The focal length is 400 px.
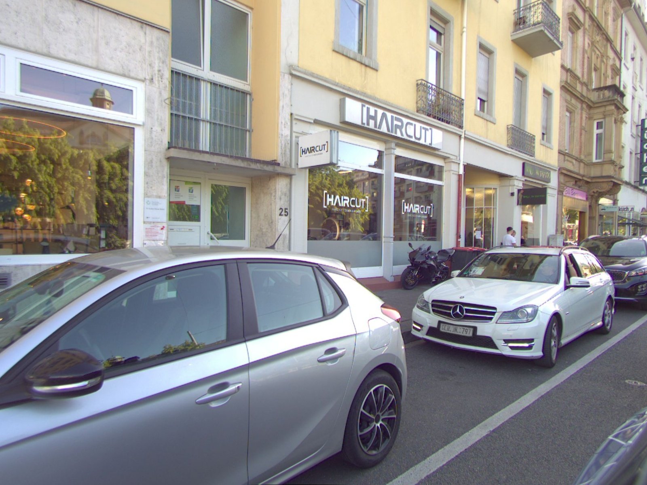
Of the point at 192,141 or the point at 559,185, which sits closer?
the point at 192,141

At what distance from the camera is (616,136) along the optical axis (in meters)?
22.4

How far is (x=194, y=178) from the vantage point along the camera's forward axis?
24.2 feet

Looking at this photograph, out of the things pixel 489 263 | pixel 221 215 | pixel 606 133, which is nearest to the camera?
pixel 489 263

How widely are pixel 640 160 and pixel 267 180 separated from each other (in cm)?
3429

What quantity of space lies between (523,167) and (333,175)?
727cm

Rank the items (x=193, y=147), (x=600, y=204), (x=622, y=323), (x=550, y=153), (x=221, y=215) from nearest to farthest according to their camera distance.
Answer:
(x=193, y=147) < (x=622, y=323) < (x=221, y=215) < (x=550, y=153) < (x=600, y=204)

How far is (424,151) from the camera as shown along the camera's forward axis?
11497 mm

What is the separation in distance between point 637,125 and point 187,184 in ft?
112

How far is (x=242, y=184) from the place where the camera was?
8.10 m

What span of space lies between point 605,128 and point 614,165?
201 centimetres

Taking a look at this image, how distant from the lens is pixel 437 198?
12304mm

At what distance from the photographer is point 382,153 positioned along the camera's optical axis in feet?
34.1

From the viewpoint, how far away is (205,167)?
727 centimetres

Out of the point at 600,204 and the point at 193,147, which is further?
the point at 600,204

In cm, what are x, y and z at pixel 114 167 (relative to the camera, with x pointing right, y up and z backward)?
(-382, 131, -709)

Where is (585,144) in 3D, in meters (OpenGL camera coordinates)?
(13.15, 4.77, -21.08)

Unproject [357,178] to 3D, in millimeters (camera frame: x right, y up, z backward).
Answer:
(1362, 2533, -16458)

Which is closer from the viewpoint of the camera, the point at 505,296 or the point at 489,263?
the point at 505,296

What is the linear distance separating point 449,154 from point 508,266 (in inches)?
234

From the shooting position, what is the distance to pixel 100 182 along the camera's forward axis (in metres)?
7.80

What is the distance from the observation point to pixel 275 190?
25.3 feet

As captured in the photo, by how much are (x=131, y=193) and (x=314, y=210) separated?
986cm
